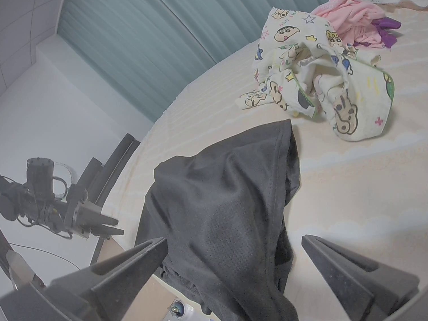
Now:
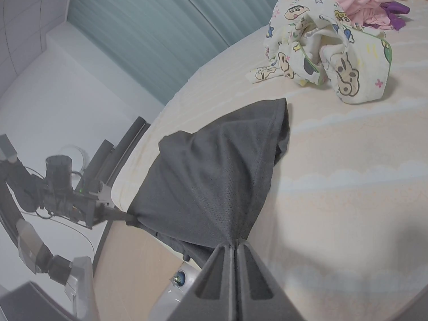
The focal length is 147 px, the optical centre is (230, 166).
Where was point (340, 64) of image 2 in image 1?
[339, 102]
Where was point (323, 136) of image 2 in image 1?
[321, 181]
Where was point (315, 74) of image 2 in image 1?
[310, 108]
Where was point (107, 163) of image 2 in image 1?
[95, 182]
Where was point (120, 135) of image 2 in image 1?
[108, 153]
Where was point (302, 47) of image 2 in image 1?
[295, 76]
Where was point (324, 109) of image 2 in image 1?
[321, 146]
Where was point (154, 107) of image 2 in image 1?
[142, 124]
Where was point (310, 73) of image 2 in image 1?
[305, 107]
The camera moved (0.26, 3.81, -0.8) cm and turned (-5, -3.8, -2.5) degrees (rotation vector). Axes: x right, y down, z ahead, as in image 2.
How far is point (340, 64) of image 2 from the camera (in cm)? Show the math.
Same point in image 1: (339, 102)
Lens distortion: too large to triangulate
Depth by eye ≈ 11.1 cm
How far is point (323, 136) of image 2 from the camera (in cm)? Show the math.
Same point in image 1: (321, 181)
Lens distortion: too large to triangulate
Depth by eye ≈ 13.5 cm
